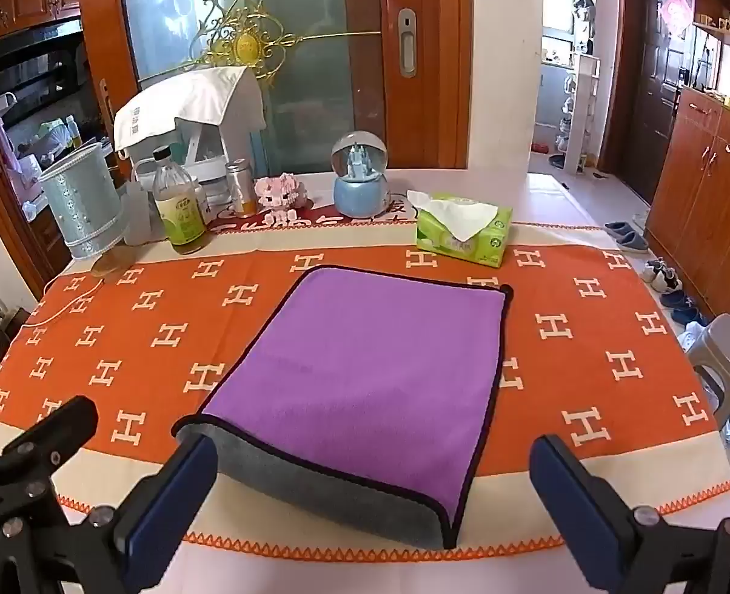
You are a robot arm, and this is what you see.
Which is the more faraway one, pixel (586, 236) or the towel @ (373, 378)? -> pixel (586, 236)
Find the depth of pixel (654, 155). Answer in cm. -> approximately 210.5 cm
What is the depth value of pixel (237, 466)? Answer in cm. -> approximately 31.1 cm
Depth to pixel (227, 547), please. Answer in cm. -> approximately 26.3 cm
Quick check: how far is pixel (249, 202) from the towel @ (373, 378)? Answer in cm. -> approximately 46.7 cm
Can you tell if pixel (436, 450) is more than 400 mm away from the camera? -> no
